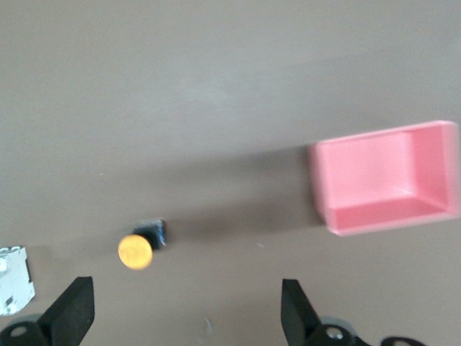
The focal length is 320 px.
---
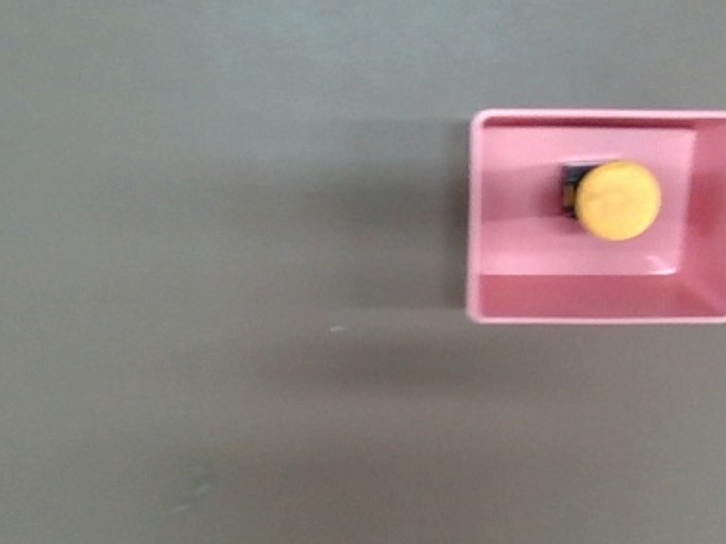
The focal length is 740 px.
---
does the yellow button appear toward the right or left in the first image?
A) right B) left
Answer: B) left
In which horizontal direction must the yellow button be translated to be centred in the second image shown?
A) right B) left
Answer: B) left
